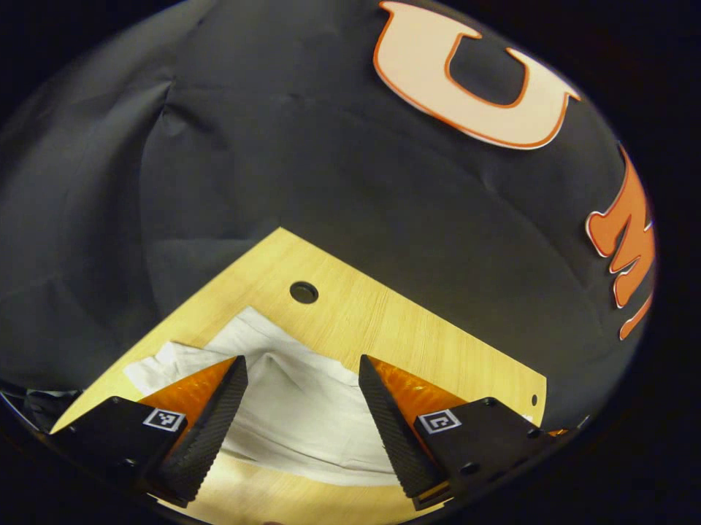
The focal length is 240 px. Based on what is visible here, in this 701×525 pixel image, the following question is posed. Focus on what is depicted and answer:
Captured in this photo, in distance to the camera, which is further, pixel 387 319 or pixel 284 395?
pixel 387 319

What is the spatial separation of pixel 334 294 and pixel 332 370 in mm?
191

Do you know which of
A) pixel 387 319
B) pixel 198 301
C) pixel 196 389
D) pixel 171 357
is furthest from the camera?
pixel 387 319

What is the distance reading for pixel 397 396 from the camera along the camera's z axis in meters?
0.096

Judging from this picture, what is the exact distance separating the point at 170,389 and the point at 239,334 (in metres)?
0.279

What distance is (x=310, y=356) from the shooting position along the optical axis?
356 mm

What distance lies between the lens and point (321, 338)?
400 millimetres

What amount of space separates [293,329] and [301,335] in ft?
0.065

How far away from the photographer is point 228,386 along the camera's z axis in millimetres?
92

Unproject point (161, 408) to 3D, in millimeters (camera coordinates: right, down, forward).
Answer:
(-75, 72, 54)

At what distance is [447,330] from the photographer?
563 millimetres

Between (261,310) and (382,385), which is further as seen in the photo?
(261,310)

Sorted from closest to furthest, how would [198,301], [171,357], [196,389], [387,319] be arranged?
[196,389]
[171,357]
[198,301]
[387,319]

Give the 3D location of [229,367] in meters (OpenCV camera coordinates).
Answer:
(-0.068, 0.072, 0.111)

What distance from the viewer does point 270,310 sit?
396mm

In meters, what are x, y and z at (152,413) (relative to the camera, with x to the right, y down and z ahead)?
(-0.071, 0.068, 0.045)

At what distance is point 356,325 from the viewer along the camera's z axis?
17.98 inches

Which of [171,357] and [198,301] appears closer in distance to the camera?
[171,357]

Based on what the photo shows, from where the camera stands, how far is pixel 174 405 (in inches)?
2.38

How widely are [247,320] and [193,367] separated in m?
0.132

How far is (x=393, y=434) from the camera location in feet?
0.241

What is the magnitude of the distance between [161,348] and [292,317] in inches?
9.51

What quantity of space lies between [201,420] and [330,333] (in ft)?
1.206
